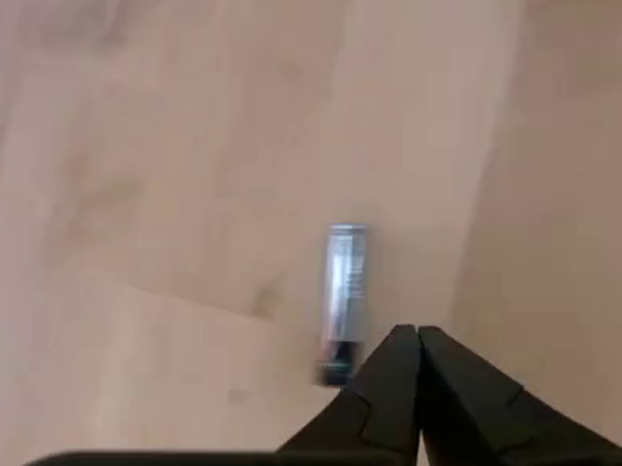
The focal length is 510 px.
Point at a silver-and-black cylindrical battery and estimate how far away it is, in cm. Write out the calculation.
Pixel: (343, 315)
Edge pixels: (325, 303), (364, 306)
Apparent span = sqrt((364 - 325)**2 + (306 - 303)**2) = 39 px
Actual span ~ 1.0 cm
Depth = focal length * actual span / apparent span = 510 * 1.0 / 39 = 13.1 cm
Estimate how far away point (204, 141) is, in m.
0.139
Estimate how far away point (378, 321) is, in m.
0.134
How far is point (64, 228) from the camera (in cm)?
14.2
